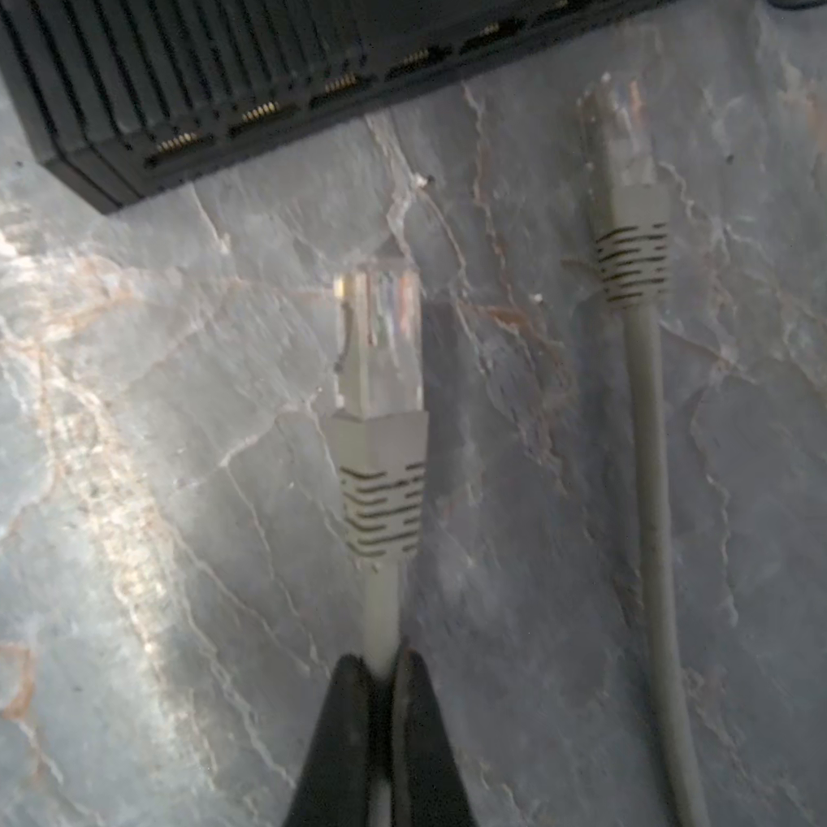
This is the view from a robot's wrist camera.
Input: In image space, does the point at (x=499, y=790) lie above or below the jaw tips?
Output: below
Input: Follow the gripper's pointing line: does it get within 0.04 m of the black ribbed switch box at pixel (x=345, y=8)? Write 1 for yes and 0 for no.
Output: 0
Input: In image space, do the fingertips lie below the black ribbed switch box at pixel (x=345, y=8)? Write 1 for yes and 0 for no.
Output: 1
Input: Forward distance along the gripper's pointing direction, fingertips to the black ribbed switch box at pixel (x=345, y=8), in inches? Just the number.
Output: 1.5
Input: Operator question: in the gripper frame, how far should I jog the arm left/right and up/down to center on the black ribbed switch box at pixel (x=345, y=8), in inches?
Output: 0.1 left; 3.8 up
